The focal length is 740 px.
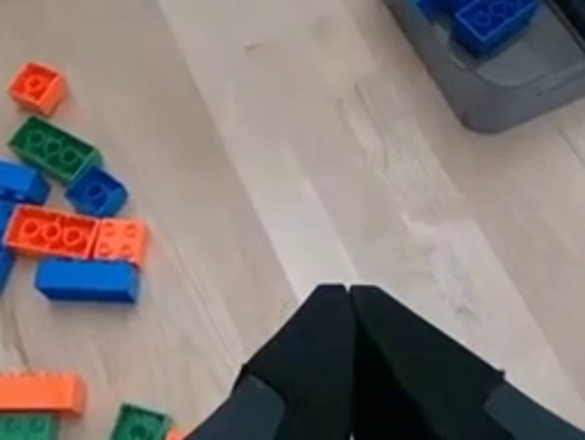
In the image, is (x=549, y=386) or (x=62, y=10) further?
(x=62, y=10)

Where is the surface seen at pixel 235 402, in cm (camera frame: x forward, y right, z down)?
(6.9, -0.5, 1.7)

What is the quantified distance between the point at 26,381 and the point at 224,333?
0.432 feet

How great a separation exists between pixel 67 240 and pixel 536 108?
1.163ft

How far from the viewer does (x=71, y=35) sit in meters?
0.616

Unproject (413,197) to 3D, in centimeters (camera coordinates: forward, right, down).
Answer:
(54.7, 8.9, -1.7)

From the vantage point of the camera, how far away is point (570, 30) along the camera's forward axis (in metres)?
0.587

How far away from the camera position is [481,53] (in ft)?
1.892

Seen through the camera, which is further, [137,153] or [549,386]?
[137,153]

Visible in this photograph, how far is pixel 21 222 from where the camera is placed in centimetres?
52.6

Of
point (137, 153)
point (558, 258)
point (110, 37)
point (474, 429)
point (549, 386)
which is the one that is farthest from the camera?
point (110, 37)

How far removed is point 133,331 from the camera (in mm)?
516

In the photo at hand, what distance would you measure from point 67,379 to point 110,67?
25.9 centimetres

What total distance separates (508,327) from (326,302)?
437mm

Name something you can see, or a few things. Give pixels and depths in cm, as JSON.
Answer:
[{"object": "wooden table", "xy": [233, 64], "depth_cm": 59.7}]

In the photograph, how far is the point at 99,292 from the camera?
1.658ft

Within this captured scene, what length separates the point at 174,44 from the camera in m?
0.607

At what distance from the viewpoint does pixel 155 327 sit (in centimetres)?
51.7
